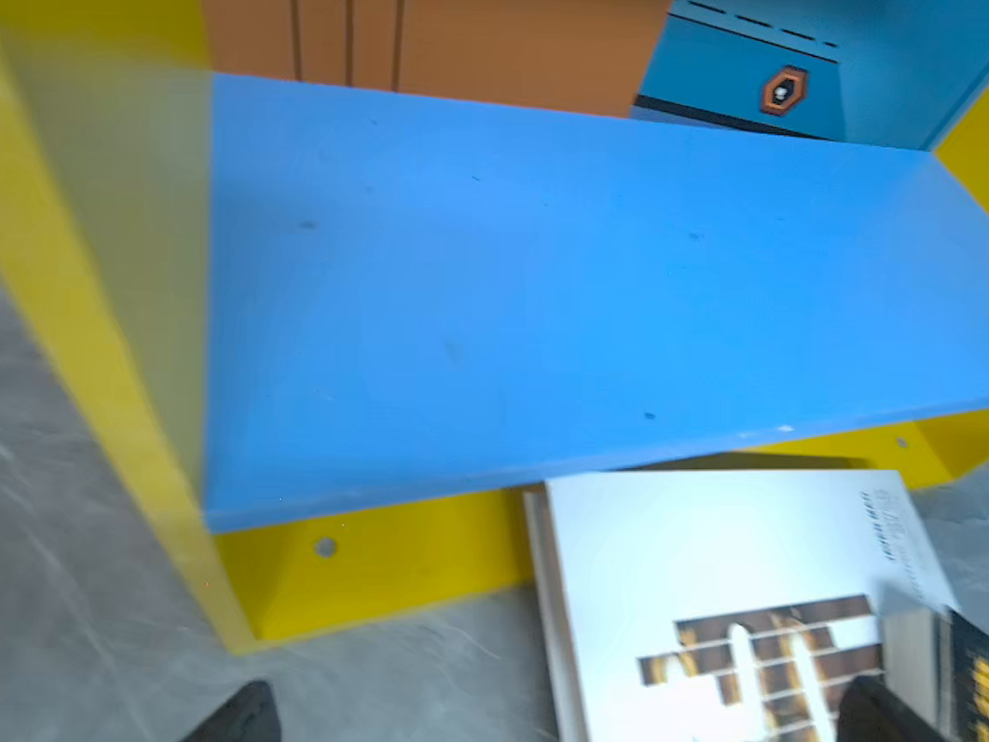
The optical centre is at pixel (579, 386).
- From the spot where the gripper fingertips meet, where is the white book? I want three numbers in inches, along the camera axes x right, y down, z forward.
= (3.1, 1.7, 7.8)
